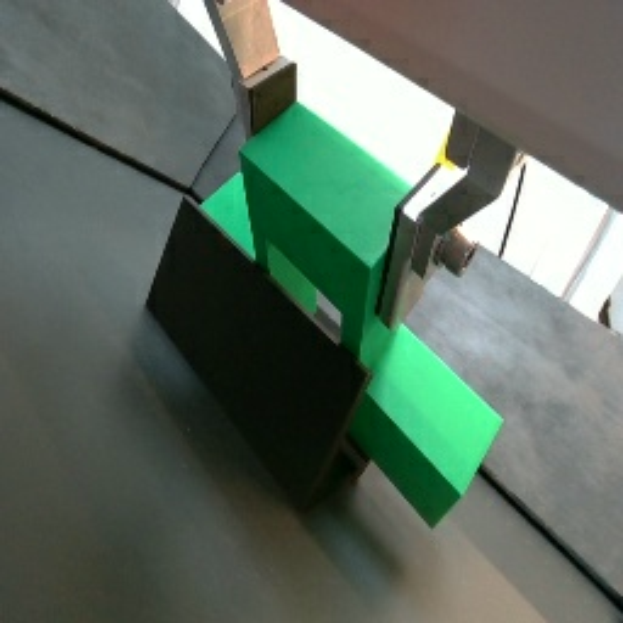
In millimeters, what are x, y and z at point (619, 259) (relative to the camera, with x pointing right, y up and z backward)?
(372, 49, -446)

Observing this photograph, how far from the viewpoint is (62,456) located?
4.07 inches

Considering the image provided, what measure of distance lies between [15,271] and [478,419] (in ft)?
0.641

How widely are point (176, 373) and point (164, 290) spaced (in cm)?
4.2

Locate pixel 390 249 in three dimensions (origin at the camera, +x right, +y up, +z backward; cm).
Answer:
(2.6, 1.5, -11.5)

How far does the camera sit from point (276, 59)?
14.3 centimetres

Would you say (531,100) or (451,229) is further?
(451,229)

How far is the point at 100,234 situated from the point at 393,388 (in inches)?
7.67

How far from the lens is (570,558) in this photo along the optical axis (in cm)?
29.3

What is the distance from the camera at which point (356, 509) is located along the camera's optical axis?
17.0 centimetres

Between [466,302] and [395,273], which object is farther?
[466,302]

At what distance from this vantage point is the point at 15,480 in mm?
91

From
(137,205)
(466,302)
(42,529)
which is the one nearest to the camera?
(42,529)

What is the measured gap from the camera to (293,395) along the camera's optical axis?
152 mm

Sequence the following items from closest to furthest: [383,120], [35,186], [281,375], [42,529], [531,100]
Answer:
[531,100] → [42,529] → [281,375] → [35,186] → [383,120]

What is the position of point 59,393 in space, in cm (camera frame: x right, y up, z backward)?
(-7.8, -1.9, -12.0)

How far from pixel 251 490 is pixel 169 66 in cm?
50.5

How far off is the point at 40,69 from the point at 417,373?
41.7cm

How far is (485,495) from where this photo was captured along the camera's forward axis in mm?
293

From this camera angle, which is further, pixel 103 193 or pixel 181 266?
pixel 103 193

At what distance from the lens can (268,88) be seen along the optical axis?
0.455 feet

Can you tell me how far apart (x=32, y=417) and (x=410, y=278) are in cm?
11.5

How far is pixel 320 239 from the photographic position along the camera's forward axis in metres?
0.127
